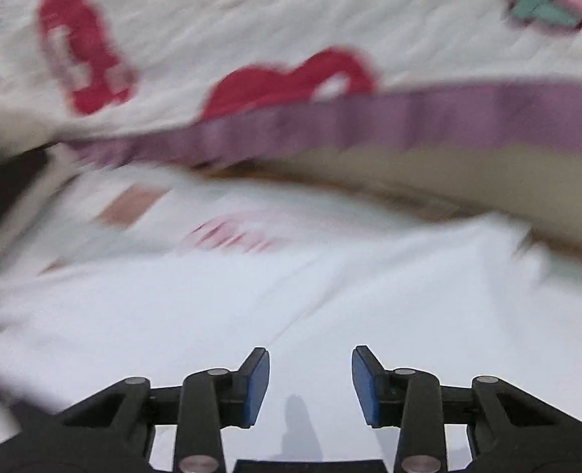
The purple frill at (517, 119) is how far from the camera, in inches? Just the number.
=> 7.8
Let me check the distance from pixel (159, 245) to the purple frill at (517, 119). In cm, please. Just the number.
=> 29.6
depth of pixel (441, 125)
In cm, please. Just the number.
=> 23.5
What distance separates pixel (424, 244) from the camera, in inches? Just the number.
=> 9.2
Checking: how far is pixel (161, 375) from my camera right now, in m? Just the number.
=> 0.222
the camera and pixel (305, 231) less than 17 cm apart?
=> no
